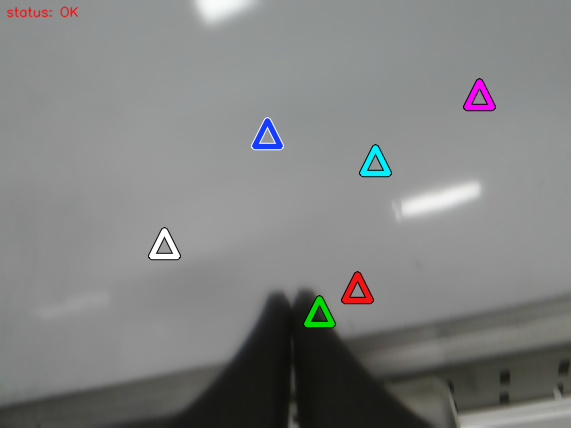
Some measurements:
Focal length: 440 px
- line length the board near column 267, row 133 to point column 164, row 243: 7 cm
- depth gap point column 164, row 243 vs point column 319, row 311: 10 cm
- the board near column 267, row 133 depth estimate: 19 cm
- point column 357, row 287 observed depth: 19 cm
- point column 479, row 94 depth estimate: 18 cm
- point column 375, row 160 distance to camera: 18 cm
